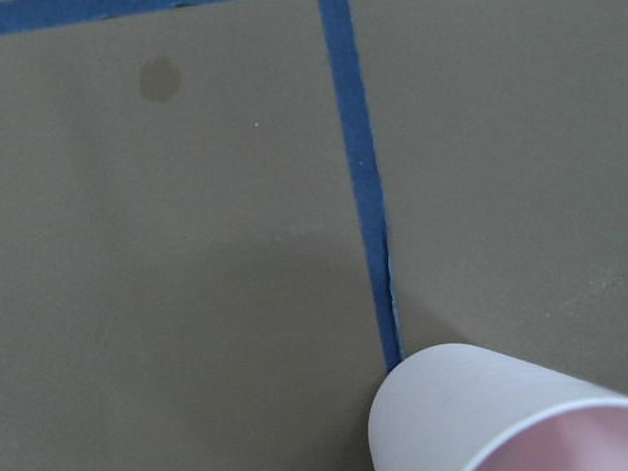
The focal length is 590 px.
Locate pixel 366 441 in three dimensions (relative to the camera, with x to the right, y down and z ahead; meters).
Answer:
(0.018, 0.072, 0.206)

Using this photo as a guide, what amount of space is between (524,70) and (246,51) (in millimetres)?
95

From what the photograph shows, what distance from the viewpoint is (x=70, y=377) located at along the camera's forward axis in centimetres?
19.0

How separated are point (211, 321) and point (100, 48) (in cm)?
9.3

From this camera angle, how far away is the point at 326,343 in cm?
20.1

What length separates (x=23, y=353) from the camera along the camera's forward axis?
18.8 centimetres

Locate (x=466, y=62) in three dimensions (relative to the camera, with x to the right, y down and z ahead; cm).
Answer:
(5.2, -5.9, 20.1)

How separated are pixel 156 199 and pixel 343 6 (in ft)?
0.287

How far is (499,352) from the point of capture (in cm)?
20.9

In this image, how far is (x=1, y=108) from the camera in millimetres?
182

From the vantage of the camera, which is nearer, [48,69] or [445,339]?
[48,69]

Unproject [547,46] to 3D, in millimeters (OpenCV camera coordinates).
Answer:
(81, -65, 205)

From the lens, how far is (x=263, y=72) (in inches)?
7.56

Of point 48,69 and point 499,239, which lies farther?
point 499,239

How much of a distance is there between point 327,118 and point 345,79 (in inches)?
0.56

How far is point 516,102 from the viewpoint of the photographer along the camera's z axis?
0.205 metres

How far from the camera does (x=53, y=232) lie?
18.6 centimetres

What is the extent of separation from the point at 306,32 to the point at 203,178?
0.058 metres

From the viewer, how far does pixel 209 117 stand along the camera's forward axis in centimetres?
19.1

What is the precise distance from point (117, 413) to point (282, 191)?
0.299 ft
